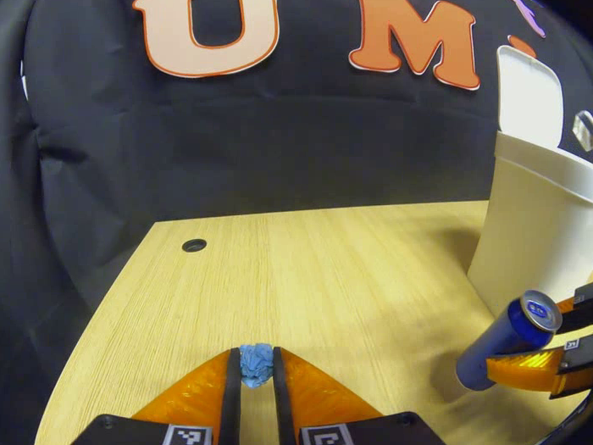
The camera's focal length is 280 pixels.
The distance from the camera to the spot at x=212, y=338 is 12.9 in.
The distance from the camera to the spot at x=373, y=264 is 19.5 in.
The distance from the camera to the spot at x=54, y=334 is 13.2 in.
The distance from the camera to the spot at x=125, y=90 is 15.7 in.
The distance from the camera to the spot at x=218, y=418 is 2.5 in.
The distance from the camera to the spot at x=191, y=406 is 2.7 in.
